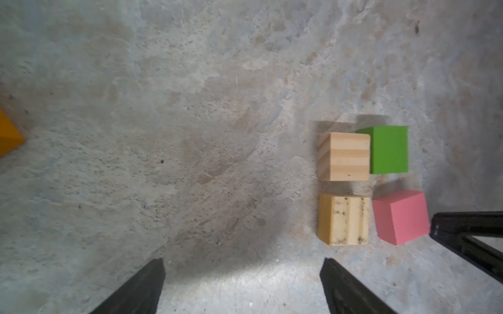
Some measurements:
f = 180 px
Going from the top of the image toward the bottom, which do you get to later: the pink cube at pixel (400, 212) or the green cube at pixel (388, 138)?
the pink cube
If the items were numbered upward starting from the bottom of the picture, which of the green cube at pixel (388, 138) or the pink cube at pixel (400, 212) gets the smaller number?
the pink cube
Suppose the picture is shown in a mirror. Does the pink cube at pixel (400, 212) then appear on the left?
yes
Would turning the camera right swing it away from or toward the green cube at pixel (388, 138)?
toward
